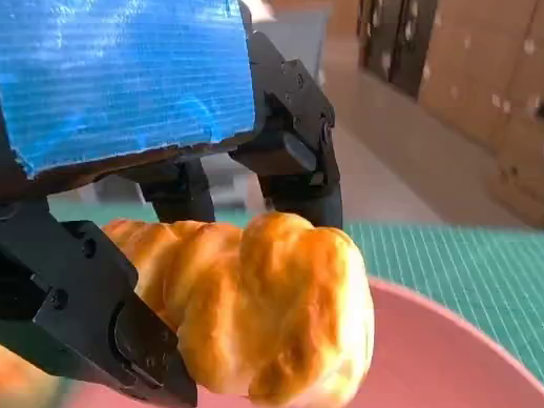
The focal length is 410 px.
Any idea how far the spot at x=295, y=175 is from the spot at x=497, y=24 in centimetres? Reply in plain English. Just about 210 cm.
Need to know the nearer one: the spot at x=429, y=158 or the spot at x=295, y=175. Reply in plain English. Should be the spot at x=295, y=175.
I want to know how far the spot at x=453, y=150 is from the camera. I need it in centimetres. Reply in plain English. I'd estimate 208 cm.
